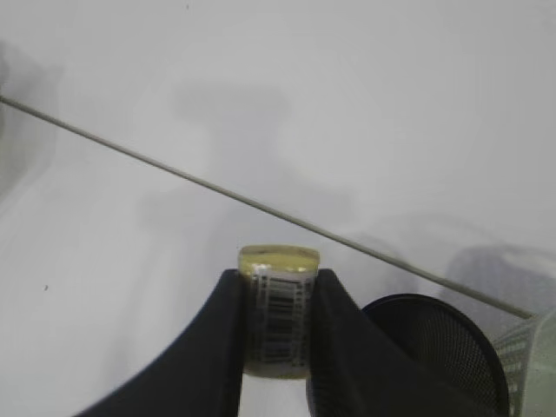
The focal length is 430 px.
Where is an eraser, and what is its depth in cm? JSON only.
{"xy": [278, 311], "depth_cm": 10.7}
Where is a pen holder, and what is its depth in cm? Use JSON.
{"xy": [439, 348], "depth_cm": 22.0}
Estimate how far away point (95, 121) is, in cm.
35.5
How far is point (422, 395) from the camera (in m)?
0.06
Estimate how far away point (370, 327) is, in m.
0.09
